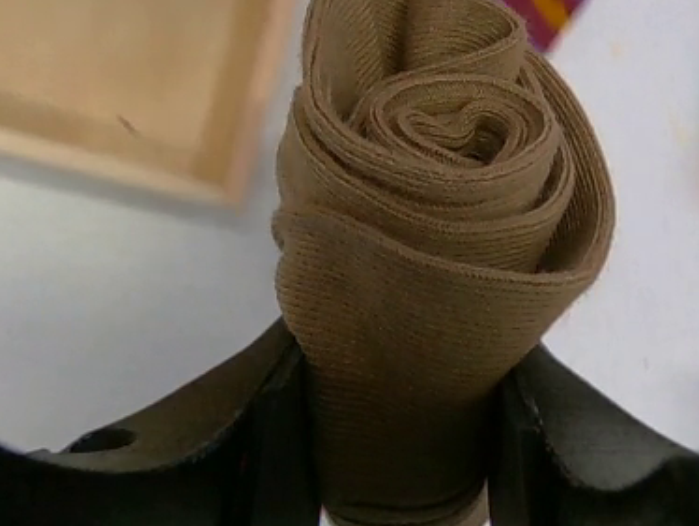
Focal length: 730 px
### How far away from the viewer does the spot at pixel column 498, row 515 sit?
about 3 centimeters

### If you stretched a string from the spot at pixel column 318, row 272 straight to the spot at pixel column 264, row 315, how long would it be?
about 21 centimeters

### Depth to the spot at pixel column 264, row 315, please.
about 31 centimeters

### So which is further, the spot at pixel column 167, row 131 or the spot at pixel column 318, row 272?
the spot at pixel column 167, row 131

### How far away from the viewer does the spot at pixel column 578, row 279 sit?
about 10 centimeters

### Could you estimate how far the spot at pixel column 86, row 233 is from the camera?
about 28 centimeters

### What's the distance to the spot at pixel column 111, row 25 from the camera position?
about 27 centimeters

